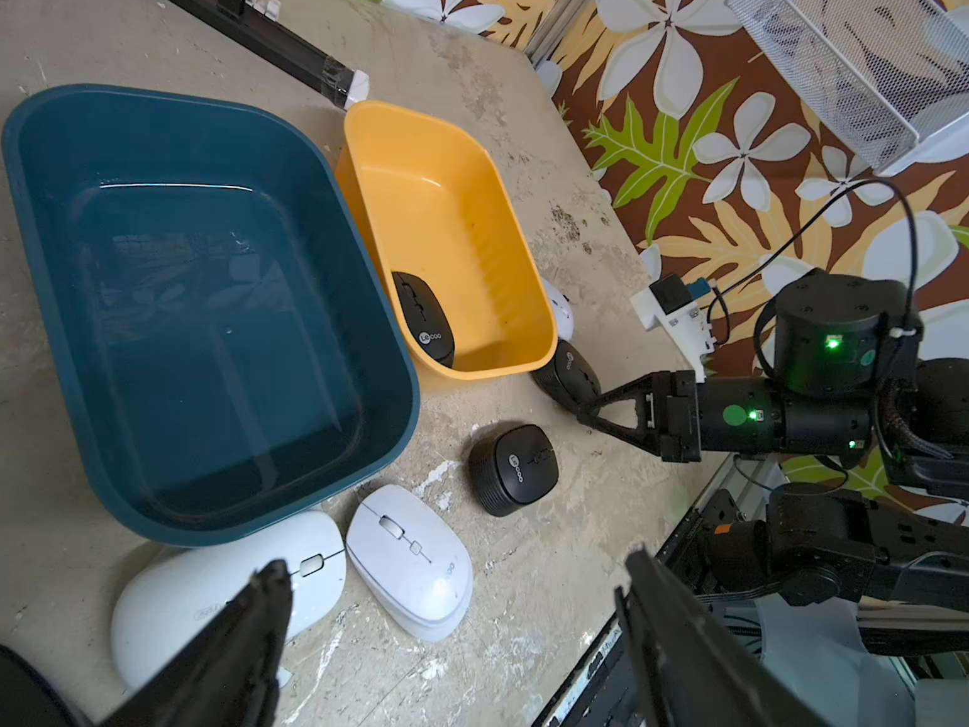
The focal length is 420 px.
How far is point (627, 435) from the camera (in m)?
0.366
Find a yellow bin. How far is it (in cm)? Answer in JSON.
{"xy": [419, 180], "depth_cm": 44.2}
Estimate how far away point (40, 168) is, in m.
0.226
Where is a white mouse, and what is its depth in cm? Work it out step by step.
Position in the image: (410, 558)
Endpoints: (362, 503), (461, 619)
Size in pixels = sqrt((461 - 362)**2 + (619 - 503)**2) = 153 px
Actual size ~ 9.4 cm
Distance = focal length * actual size / size in pixels = 420 * 9.4 / 153 = 25.8 cm
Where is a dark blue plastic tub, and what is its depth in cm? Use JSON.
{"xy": [234, 369], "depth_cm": 27.4}
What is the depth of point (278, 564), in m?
0.092
